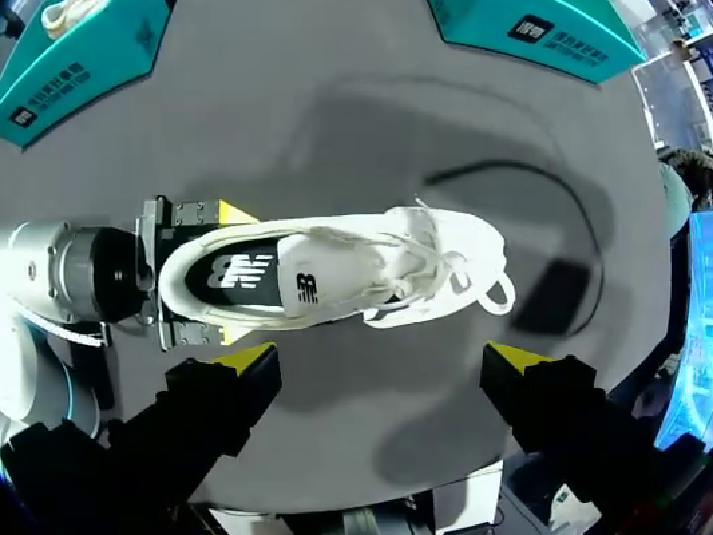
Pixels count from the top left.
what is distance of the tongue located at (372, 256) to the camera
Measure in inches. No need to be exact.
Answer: approx. 8 in
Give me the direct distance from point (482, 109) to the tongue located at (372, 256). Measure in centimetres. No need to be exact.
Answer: approx. 25 cm
